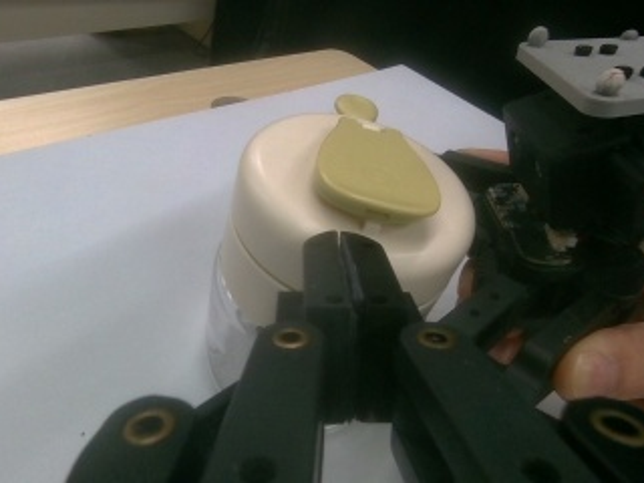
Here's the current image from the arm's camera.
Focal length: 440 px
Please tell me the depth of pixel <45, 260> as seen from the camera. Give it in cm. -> ~21.5 cm
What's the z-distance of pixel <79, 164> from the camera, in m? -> ~0.272 m
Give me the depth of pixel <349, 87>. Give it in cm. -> ~46.4 cm
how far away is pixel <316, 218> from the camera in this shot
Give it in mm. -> ~99 mm
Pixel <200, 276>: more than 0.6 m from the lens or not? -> No
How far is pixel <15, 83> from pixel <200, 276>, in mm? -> ~1572 mm
